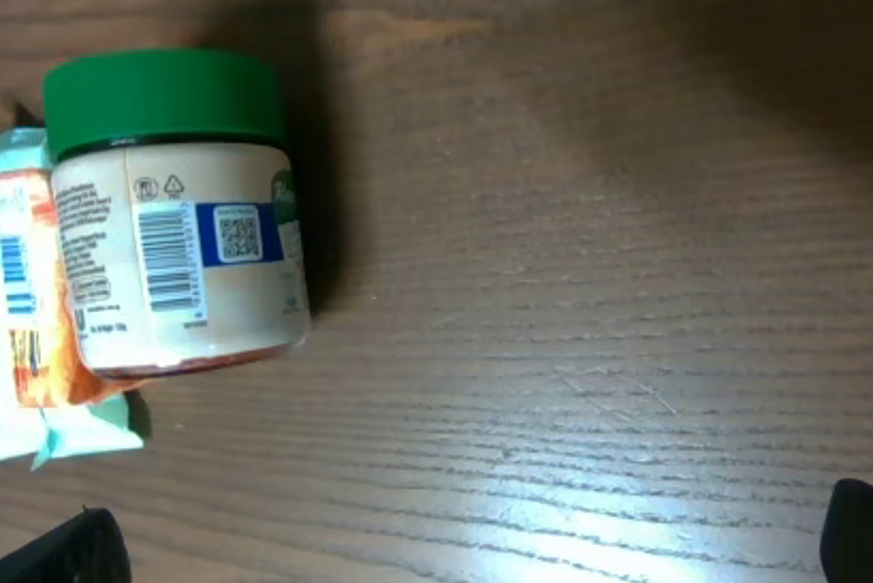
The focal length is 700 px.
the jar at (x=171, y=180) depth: 180 mm.
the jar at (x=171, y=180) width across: 63 mm.
